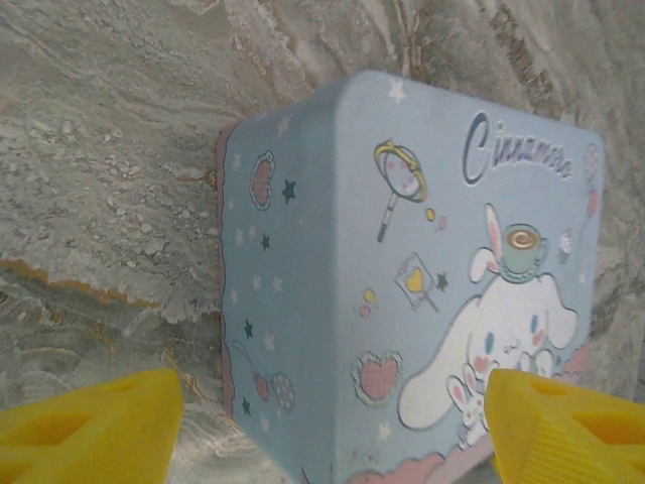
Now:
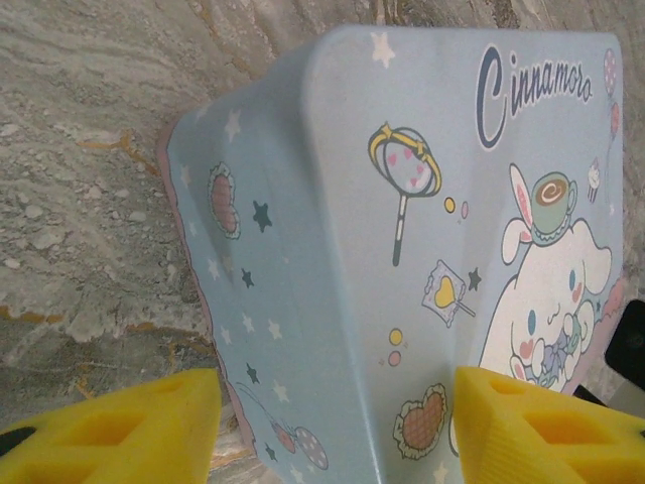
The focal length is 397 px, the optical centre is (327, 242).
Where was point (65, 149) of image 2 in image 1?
[168, 182]
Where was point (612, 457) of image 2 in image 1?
on the gripper
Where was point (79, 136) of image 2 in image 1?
[177, 173]
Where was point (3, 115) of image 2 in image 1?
[131, 159]
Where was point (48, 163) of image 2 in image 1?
[157, 193]
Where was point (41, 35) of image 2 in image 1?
[158, 102]
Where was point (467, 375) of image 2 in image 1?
moved
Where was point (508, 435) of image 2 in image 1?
on the gripper
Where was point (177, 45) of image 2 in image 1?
[247, 102]
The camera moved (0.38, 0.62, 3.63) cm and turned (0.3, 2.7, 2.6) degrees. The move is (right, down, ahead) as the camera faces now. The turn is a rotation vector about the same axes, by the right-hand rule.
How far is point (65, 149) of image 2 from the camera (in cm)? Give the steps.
In image 1: (168, 182)
Lens distortion: small
Without the rotation = (168, 182) rotated by (-0.3, -2.7, -2.6) degrees = (143, 191)
Disparity in x = 143 − 65 = 78 px
Pixels from centre = 143 − 327 = -184 px
Depth = (focal length × move right − pixels from centre × move ahead) / disparity = (397 × 0.38 − (-184) × 3.63) / 78 = (150.86 − (-667.92)) / 78 = 818.78 / 78 = 10.5 cm
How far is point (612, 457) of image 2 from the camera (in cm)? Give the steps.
In image 1: it moves with the camera, so can't triangulate
Estimated depth ≈ 5.6 cm
